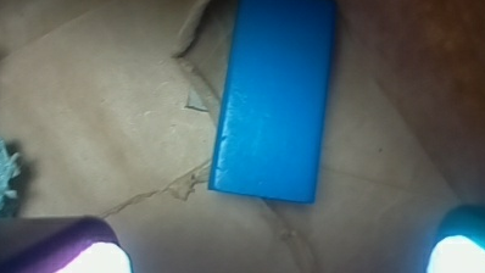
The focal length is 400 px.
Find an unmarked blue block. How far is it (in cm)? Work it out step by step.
Position in the image: (274, 94)
Endpoints: (224, 86), (327, 101)
Span in pixels = √((327 - 224)² + (101 - 86)²) = 104 px
Physical span ≈ 3.0 cm
Depth = focal length · physical span / span in pixels = 400 · 3.0 / 104 = 11.5 cm
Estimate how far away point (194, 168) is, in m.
0.128
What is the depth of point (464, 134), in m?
0.125
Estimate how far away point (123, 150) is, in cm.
12.7
